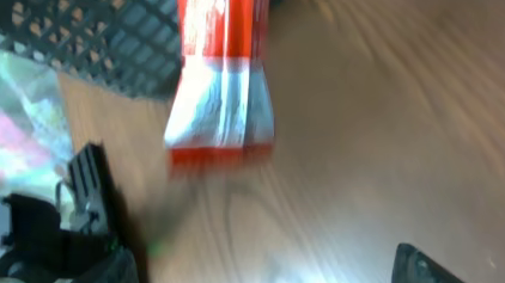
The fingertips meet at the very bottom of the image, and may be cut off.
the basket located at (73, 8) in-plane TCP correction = 194 millimeters to the left and 28 millimeters up
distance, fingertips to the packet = 42 millimeters
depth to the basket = 404 millimeters
